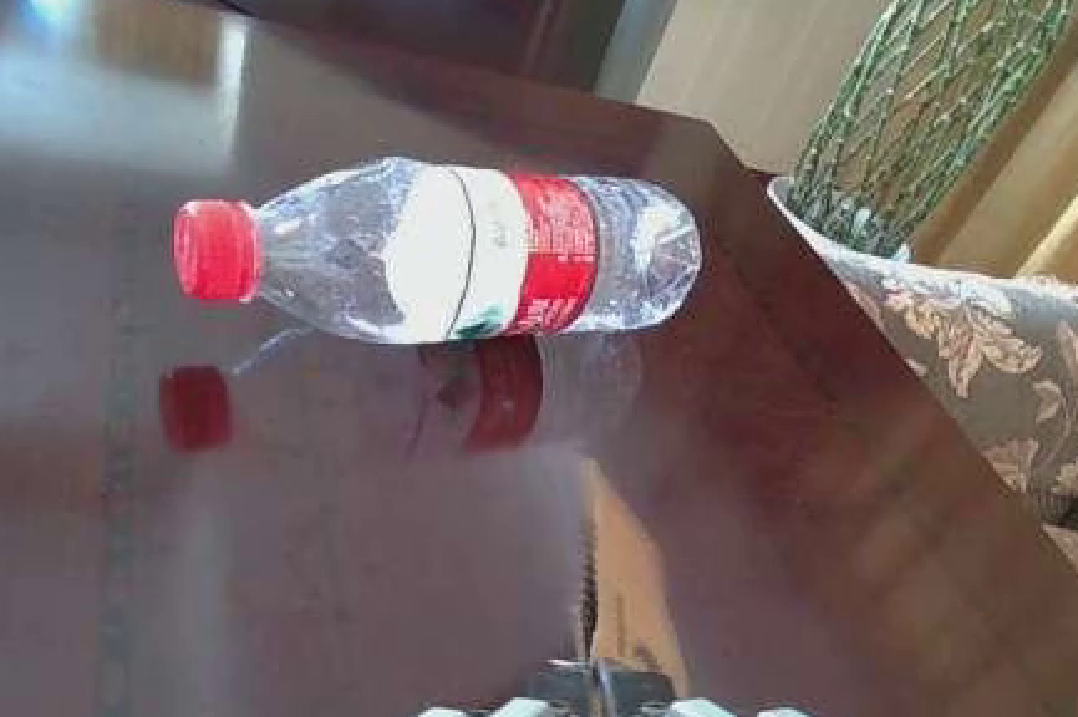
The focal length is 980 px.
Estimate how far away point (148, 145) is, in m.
0.42
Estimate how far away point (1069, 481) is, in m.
1.27
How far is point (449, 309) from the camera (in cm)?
34.4
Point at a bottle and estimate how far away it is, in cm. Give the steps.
Location: (439, 252)
Endpoints: (438, 165), (438, 342)
Size in the image = 342 - 165 = 177 px
Actual size ~ 6.2 cm
Depth = focal length * actual size / size in the image = 980 * 6.2 / 177 = 34.3 cm
